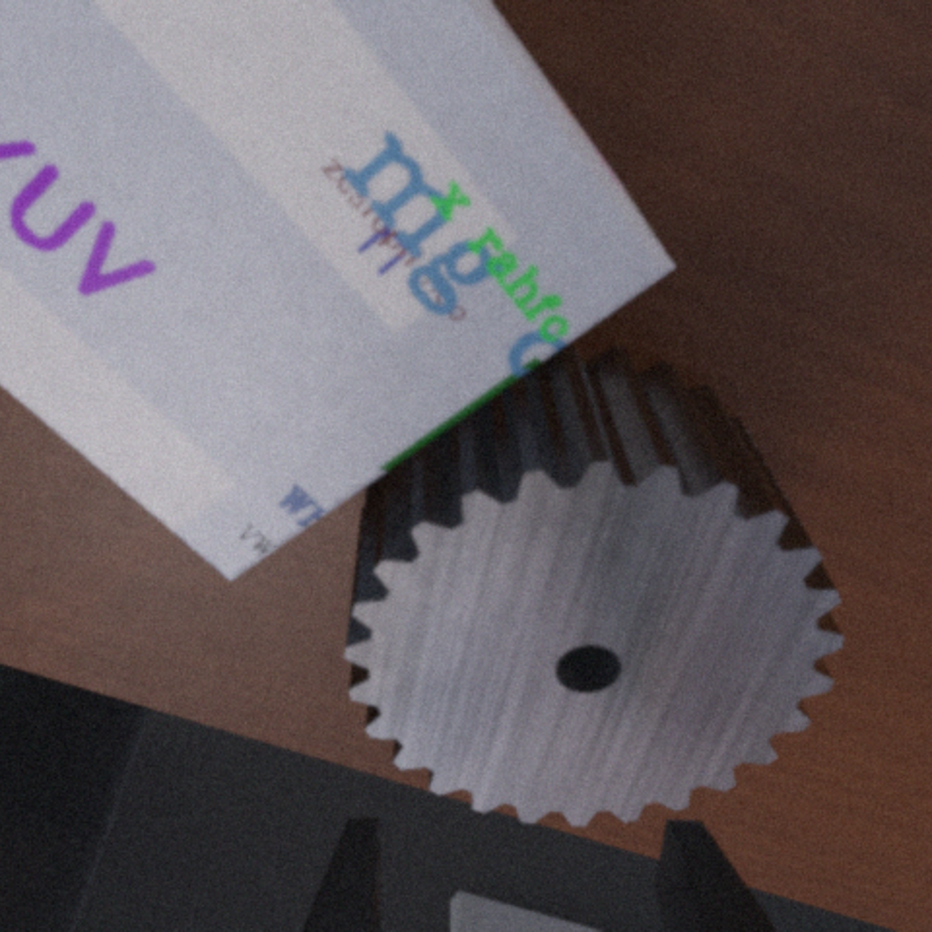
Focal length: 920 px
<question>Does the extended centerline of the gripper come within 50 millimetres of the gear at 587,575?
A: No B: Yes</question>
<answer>B</answer>
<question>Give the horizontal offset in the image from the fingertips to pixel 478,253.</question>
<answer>left: 6 millimetres</answer>
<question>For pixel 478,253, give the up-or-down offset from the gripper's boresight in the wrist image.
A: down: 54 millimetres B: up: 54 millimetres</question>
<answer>B</answer>
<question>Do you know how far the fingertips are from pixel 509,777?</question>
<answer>10 millimetres</answer>
